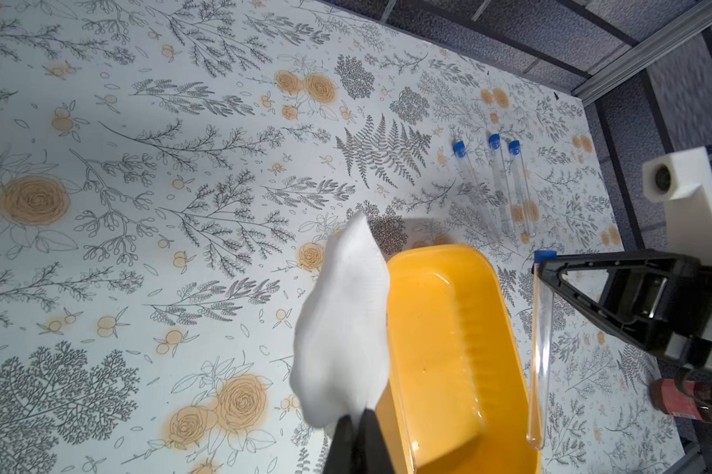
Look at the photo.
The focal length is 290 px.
> Wrist camera view: which way, up or down, to aim the gripper at the folded white cloth at column 340, row 332?
up
> What's the along-axis gap between the gripper tips and the folded white cloth at column 340, row 332, in cm?
1.3 cm
> What's the lateral misalignment of the folded white cloth at column 340, row 332 relative to the jaws, in cm?
0.4 cm to the left
